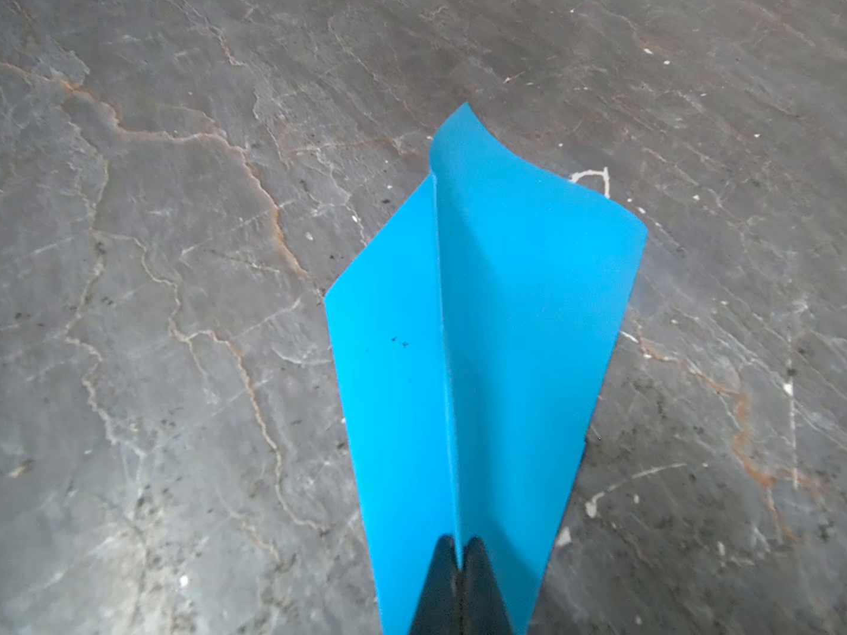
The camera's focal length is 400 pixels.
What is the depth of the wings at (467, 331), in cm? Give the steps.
True span ≈ 17.4 cm
Edge pixels: (380, 620), (520, 158)
Span in the image = √((520 − 380)² + (620 − 158)²) = 483 px
Distance = focal length × true span / span in the image = 400 × 17.4 / 483 = 14.4 cm
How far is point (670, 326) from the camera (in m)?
0.156
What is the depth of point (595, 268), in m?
0.163
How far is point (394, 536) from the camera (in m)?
0.108
